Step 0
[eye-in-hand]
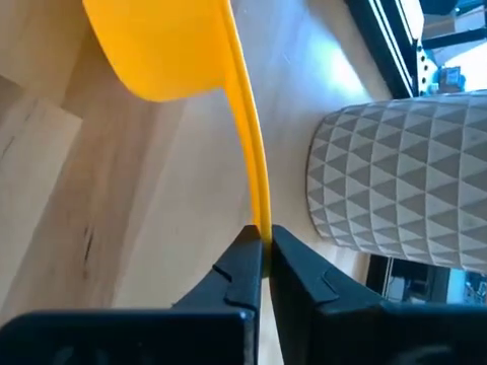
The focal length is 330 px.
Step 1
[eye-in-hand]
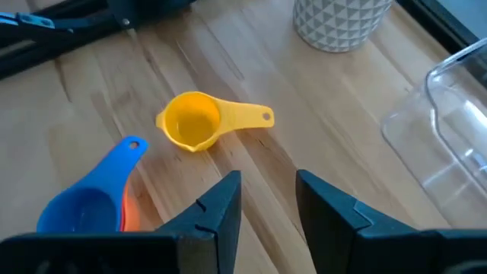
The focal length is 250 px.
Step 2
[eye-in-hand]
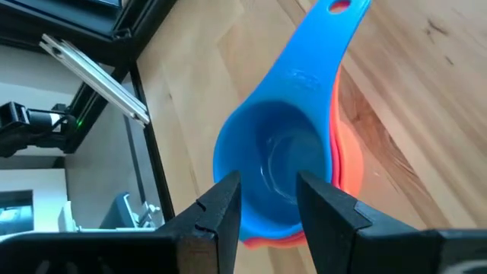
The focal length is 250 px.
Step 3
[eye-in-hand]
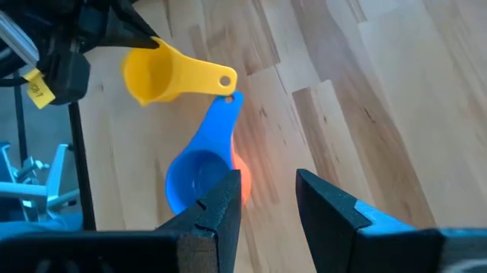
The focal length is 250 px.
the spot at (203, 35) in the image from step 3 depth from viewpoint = 12.8 inches
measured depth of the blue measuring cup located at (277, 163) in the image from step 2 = 6.0 inches
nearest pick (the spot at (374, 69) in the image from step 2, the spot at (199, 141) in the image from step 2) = the spot at (374, 69) in the image from step 2
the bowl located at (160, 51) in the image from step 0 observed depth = 4.0 inches
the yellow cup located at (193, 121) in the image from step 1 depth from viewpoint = 13.2 inches
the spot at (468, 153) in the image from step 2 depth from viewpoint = 4.9 inches
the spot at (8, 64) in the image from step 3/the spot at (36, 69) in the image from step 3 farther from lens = the spot at (8, 64) in the image from step 3
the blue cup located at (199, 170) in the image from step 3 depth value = 10.2 inches
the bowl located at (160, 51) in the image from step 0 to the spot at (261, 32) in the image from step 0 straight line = 5.4 inches
